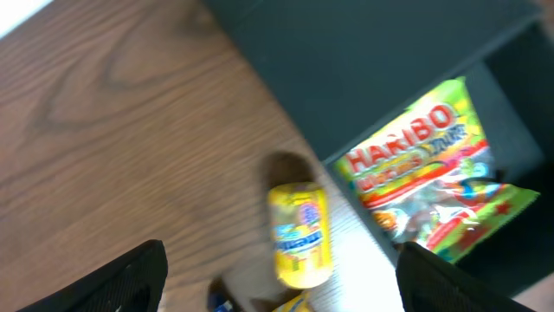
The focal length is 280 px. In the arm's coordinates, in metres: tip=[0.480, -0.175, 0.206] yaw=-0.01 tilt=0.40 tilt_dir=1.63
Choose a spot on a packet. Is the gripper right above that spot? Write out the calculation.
Packet: pixel (418, 170)
Spot straight below the gripper: (283, 175)
Gap right in the picture ≈ 0.131 m
Gap up in the picture ≈ 0.012 m
Picture right, in the arm's axes = (cos(yaw), sin(yaw)) = (cos(-0.01), sin(-0.01)) = (1.000, -0.010)
Picture up, in the arm's axes = (-sin(yaw), cos(yaw)) = (0.010, 1.000)
Move = gap right × picture right + gap up × picture up = 0.131 × (1.000, -0.010) + 0.012 × (0.010, 1.000) = (0.131, 0.011) m
New position = tip + move = (0.480, -0.175) + (0.131, 0.011) = (0.611, -0.164) m
Distance to move = √(0.131² + 0.011²) = 0.131 m
Lined up (within 0.02 m)? 0.131 ≥ 0.02, so no
